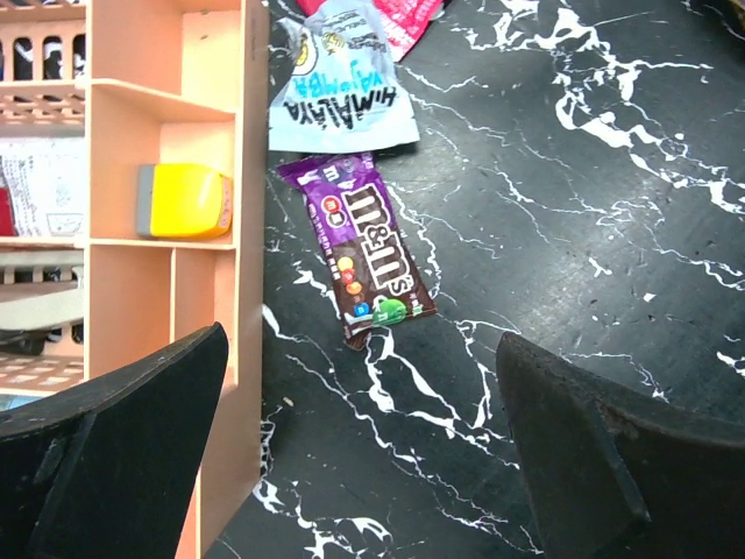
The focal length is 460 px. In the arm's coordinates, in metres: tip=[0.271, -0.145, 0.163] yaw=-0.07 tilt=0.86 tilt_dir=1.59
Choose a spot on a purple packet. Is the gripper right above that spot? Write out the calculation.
Purple packet: at (378, 285)
Spot straight below the gripper: (383, 310)
Error right in the image ≈ -0.003 m
Error up in the image ≈ 0.015 m
Image right, in the arm's axes = (cos(yaw), sin(yaw)) = (cos(-0.07), sin(-0.07)) = (0.998, -0.070)
Image up, in the arm's axes = (-sin(yaw), cos(yaw)) = (0.070, 0.998)
Move = error right × image right + error up × image up = -0.003 × (0.998, -0.070) + 0.015 × (0.070, 0.998) = (-0.002, 0.015) m
Target = tip + move = (0.271, -0.145) + (-0.002, 0.015) = (0.269, -0.130) m
Length of the move = √((-0.002)² + 0.015²) = 0.015 m
Lined up (within 0.02 m)? 0.015 < 0.02, so yes
